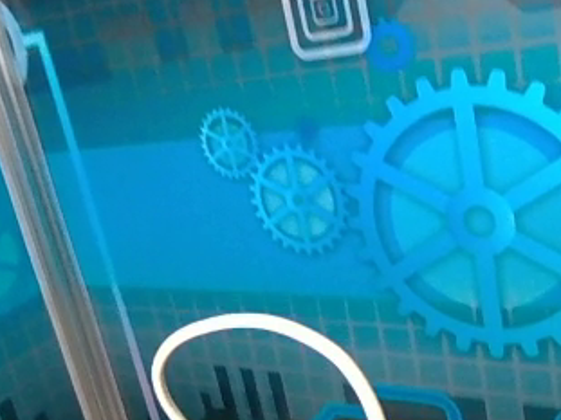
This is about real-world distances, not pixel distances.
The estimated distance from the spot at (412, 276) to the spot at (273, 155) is one hundred ninety-eight millimetres.
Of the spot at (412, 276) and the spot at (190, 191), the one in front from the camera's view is the spot at (412, 276).
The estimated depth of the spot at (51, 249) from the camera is one thousand six millimetres.
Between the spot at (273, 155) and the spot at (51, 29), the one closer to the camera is the spot at (273, 155).
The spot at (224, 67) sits seven hundred seventy millimetres from the camera.
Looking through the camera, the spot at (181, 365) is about nine hundred seventy-three millimetres away.
